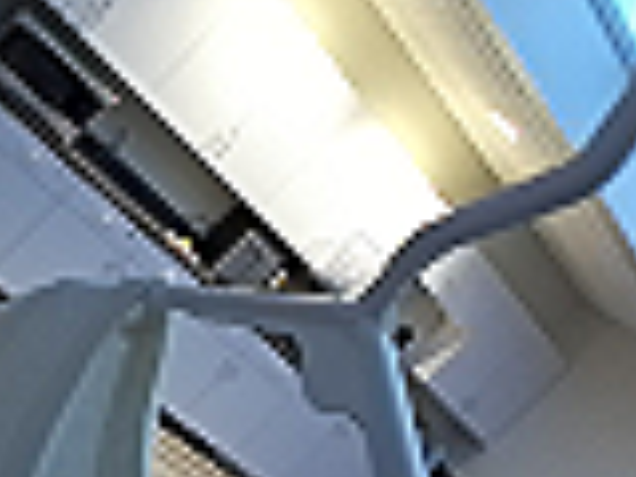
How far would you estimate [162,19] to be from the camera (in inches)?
181.45

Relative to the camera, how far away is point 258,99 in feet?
16.27

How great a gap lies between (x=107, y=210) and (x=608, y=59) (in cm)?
338.9

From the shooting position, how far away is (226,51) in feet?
15.77

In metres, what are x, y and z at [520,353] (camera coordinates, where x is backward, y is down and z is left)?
(-5.994, 0.950, -1.647)

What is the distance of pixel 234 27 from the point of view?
478.8cm

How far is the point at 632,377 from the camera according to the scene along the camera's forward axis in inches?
229.60

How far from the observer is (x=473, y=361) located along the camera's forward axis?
5.86 meters

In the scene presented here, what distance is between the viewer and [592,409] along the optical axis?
5786 mm

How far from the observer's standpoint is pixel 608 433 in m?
5.60

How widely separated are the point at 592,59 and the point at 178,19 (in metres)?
2.61

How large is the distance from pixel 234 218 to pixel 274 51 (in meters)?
1.21

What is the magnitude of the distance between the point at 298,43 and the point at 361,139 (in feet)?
2.74

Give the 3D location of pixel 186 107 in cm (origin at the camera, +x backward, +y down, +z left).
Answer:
(-478.9, -88.8, 89.3)

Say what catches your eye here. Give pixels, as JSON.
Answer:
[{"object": "hanger", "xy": [393, 393]}]
